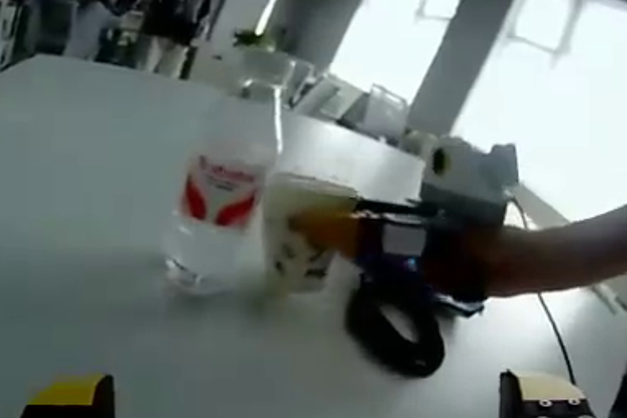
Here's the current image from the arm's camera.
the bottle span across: 4.9 centimeters
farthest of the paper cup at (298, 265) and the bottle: the paper cup
